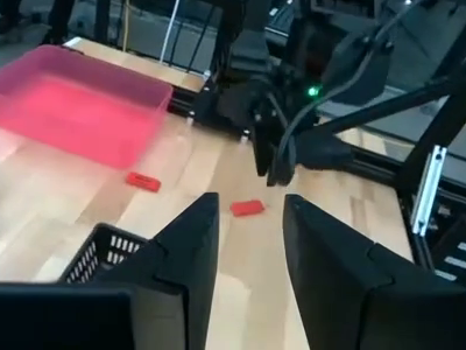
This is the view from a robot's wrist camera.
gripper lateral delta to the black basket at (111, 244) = Left: 129 mm.
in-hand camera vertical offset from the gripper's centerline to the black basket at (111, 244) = Down: 199 mm.
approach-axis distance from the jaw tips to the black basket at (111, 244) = 268 mm.
